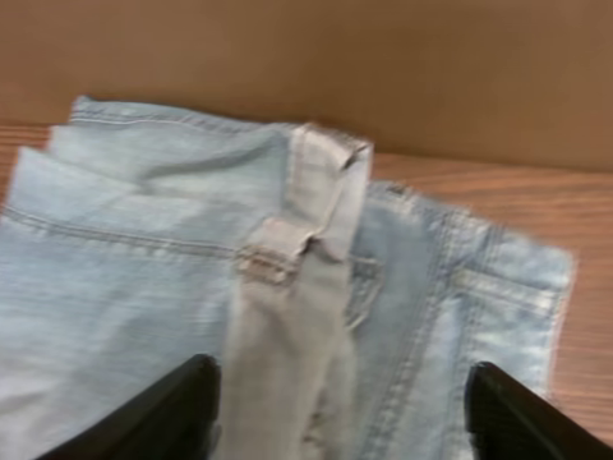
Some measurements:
Is pixel (9, 271) farther from the camera than pixel (418, 366)? Answer: Yes.
distance camera pixel (395, 90)
[cm] Answer: 23.1 centimeters.
Calculate the distance from pixel (101, 350) to pixel (9, 271). [cm] Answer: 8.7 centimeters.
Does pixel (101, 350) sit beyond the 10 centimeters mark from the camera? Answer: Yes.
